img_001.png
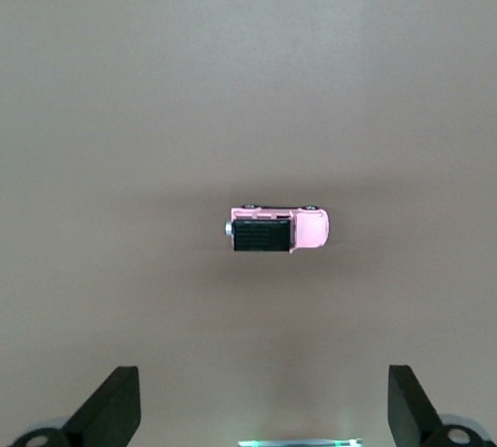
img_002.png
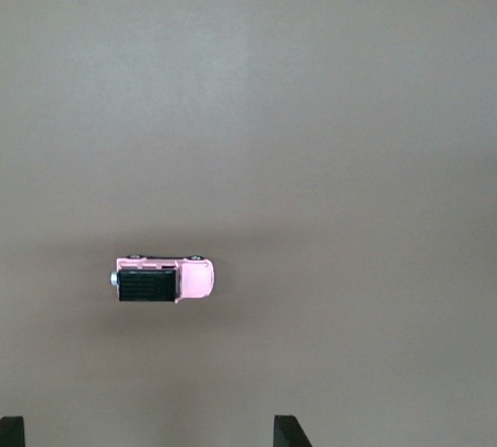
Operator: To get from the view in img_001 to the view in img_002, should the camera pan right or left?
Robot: right
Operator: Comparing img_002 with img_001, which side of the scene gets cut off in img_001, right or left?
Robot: right
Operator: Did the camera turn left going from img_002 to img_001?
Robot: yes
